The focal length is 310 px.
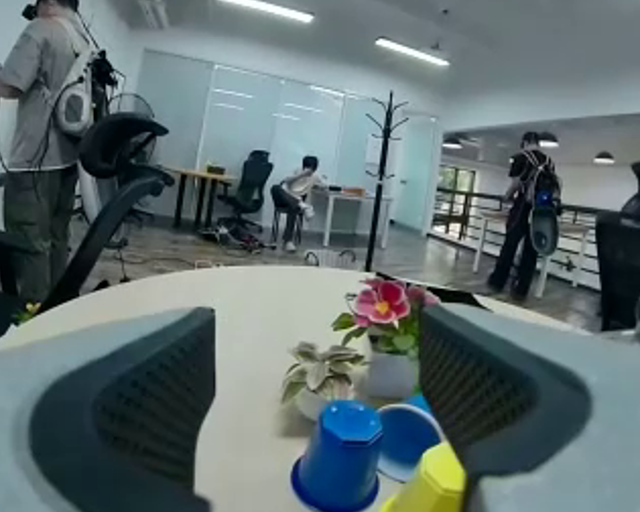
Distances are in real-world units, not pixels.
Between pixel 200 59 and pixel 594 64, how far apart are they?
5527 millimetres

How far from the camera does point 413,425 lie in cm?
26.6

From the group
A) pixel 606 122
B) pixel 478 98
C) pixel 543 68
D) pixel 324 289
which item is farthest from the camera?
pixel 478 98

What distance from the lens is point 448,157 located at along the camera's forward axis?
215.92 inches

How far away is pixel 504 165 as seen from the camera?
4.760m

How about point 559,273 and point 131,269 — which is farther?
point 559,273

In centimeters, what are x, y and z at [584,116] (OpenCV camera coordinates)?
(342.4, -153.0, 290.9)

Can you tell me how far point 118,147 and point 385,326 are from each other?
0.636m

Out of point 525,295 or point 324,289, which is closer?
point 324,289

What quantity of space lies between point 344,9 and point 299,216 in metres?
3.233

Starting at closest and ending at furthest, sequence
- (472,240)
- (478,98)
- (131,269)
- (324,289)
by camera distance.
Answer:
(324,289), (131,269), (478,98), (472,240)

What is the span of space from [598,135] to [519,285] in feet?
9.971

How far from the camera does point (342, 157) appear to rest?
15.938 ft

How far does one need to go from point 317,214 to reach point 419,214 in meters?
2.054

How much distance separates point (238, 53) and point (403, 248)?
3.908 m

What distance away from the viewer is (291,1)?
3510 mm

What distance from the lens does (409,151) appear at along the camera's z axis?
5.473 meters

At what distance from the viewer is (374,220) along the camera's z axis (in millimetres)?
2538

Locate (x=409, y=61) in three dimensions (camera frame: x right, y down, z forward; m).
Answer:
(1.697, -3.492, 4.734)

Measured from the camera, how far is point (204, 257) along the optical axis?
2940 mm

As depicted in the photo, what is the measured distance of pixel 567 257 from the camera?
3.577 m

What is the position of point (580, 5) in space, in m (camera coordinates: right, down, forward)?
(3.498, -2.960, 2.339)
